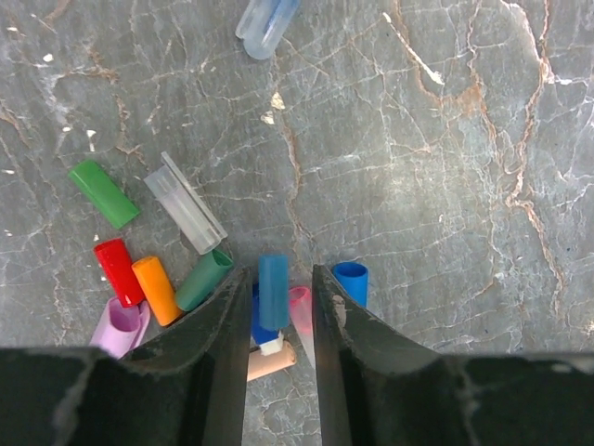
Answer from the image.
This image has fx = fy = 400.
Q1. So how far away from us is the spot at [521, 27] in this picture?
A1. Around 0.144m

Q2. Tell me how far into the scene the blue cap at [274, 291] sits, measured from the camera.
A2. Around 0.168m

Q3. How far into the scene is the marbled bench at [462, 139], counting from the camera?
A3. Around 0.158m

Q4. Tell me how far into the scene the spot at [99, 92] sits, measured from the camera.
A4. Around 0.157m

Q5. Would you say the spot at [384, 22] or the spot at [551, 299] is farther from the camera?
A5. The spot at [551, 299]

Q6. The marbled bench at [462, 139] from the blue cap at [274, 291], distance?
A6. Around 0.097m

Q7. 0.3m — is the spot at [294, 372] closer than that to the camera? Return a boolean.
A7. True

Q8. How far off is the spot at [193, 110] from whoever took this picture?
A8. Around 0.158m

